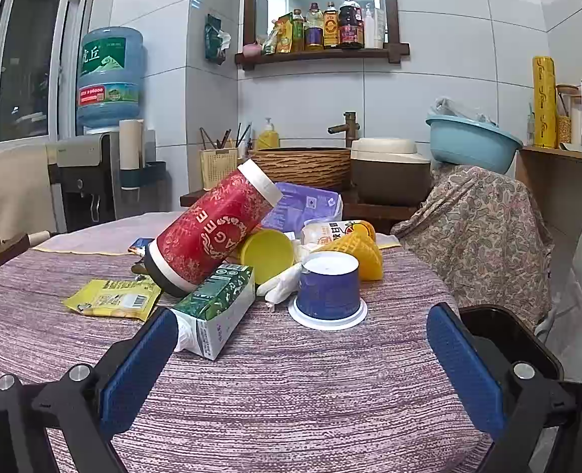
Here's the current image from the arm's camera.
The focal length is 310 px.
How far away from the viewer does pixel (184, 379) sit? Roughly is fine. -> Maybe 237 millimeters.
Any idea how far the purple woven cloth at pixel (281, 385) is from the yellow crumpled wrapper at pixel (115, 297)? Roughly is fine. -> Straight line: 242 millimeters.
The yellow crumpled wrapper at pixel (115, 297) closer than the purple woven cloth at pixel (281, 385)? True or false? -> false
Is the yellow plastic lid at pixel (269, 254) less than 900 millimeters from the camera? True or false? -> true
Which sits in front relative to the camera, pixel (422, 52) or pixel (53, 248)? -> Pixel (53, 248).
